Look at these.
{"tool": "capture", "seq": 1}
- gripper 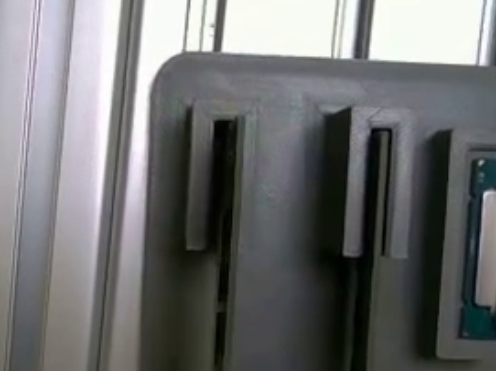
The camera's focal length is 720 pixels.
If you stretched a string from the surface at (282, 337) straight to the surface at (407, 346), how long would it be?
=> 3.3 cm.
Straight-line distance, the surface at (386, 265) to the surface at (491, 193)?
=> 3.1 cm.
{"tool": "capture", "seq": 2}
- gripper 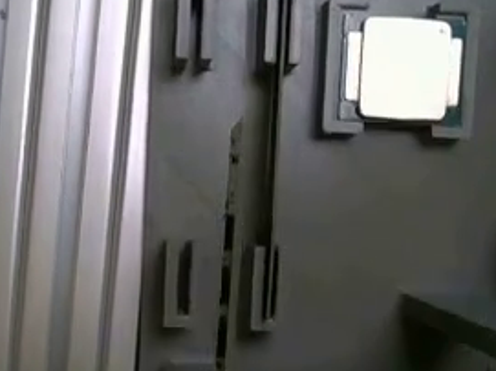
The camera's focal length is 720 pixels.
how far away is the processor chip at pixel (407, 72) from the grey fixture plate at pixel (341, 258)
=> 8.4 cm.
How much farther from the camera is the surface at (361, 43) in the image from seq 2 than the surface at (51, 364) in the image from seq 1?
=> 12.8 cm.
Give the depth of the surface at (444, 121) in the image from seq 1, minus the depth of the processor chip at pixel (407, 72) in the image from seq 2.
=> -12.3 cm.
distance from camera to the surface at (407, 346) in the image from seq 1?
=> 19.2 cm.
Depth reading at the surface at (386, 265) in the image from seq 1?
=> 19.1 cm.
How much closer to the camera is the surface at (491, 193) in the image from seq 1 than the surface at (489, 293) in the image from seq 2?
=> 15.2 cm.
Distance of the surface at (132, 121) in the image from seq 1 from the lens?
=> 19.2 cm.
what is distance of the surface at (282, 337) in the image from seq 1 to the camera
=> 18.7 cm.
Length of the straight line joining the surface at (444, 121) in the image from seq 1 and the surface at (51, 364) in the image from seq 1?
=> 12.1 cm.
